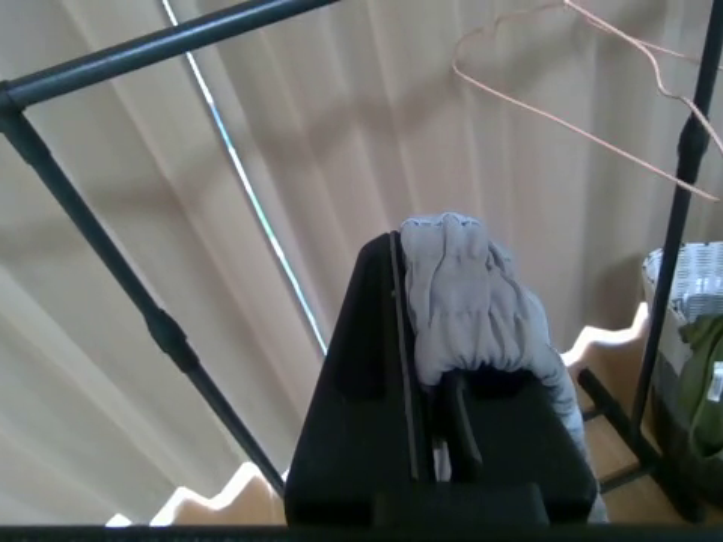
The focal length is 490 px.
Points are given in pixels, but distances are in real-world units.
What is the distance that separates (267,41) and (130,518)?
3.960ft

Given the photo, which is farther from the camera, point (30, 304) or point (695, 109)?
point (30, 304)

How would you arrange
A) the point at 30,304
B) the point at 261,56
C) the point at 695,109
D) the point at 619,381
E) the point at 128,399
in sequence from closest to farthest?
the point at 695,109 → the point at 261,56 → the point at 30,304 → the point at 128,399 → the point at 619,381

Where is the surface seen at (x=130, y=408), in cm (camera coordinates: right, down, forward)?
(-47.3, 28.2, 100.7)

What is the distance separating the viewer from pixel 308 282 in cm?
90.9

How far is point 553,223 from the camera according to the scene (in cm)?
99.5

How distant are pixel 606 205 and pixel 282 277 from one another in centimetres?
67.2

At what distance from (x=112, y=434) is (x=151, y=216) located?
0.575 meters

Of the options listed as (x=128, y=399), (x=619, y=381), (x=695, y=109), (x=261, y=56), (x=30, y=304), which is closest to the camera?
(x=695, y=109)

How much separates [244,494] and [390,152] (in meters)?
0.967

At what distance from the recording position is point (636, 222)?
1.049 m

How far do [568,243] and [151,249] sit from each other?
0.819 metres

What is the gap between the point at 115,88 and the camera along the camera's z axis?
26.18 inches

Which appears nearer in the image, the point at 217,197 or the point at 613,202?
the point at 217,197

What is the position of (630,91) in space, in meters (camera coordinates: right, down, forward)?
(0.477, -0.320, 0.851)

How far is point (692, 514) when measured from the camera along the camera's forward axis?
971mm

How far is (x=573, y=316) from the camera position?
3.950 feet

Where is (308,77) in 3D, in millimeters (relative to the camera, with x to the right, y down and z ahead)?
(-77, -280, 707)

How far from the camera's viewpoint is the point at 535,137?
2.841 feet

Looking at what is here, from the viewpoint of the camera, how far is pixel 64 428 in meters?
1.003

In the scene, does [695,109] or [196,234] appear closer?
[695,109]

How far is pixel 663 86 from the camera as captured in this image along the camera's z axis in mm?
865

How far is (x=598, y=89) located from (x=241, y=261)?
689mm
